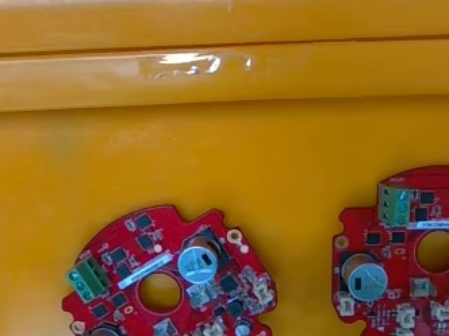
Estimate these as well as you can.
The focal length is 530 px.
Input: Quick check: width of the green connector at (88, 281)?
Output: 0.014 m
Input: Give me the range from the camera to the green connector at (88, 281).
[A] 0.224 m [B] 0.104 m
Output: A
